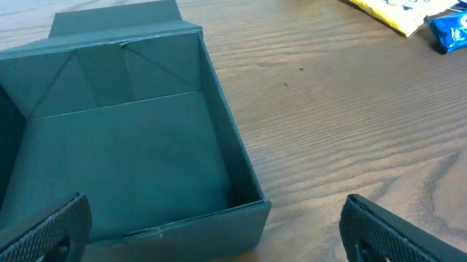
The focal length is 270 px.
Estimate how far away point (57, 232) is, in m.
0.077
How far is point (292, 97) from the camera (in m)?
0.313
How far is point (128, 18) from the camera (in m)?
0.439
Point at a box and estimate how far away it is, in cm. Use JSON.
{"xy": [92, 116], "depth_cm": 29.5}
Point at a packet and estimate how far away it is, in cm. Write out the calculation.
Location: (455, 28)
Endpoints: (452, 15), (458, 48)
Size in pixels = sqrt((458 - 452)^2 + (48 - 15)^2) = 34 px
True size: about 4.6 cm
Depth = focal length * true size / size in pixels = 270 * 4.6 / 34 = 36.5 cm
